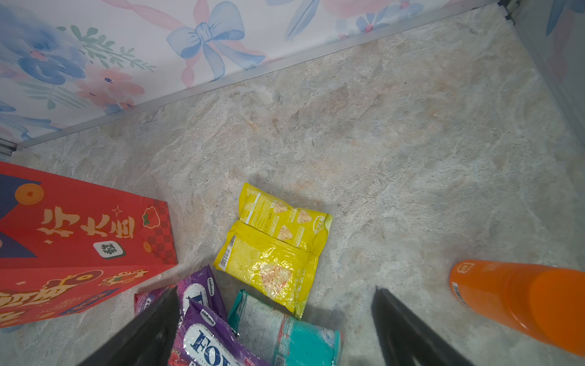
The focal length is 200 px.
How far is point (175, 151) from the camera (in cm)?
40.7
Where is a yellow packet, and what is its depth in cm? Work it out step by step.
Position in the image: (273, 266)
Endpoints: (223, 246), (310, 288)
Apparent size = sqrt((310 - 223)^2 + (288 - 246)^2) = 97 px
Physical size: about 13.6 cm
Distance = focal length * physical size / apparent size = 200 * 13.6 / 97 = 28.0 cm
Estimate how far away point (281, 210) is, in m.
0.284
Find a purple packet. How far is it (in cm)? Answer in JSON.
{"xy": [212, 347], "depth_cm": 24.1}
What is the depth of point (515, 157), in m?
0.258
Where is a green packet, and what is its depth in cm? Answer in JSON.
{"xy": [289, 342], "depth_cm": 24.3}
